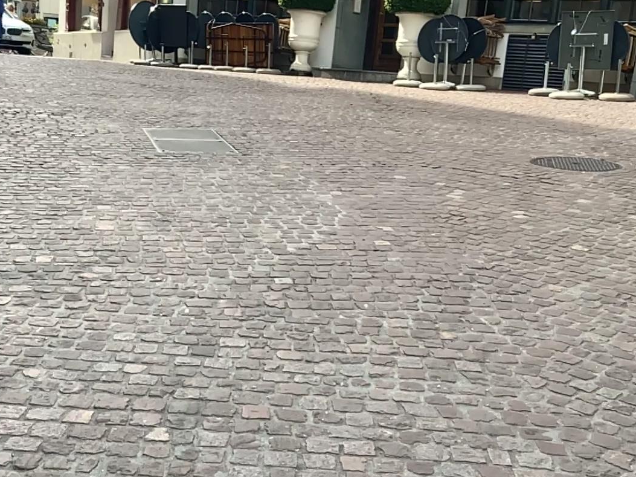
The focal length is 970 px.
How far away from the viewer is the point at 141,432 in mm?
2957

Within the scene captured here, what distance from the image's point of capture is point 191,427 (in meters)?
3.02

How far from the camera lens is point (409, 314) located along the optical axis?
4356mm

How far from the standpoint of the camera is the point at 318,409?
127 inches

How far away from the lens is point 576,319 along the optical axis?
14.4ft

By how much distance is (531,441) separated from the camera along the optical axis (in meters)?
3.10

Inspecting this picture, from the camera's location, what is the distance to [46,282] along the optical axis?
4382mm

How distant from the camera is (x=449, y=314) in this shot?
439cm

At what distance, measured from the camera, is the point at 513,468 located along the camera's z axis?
290cm
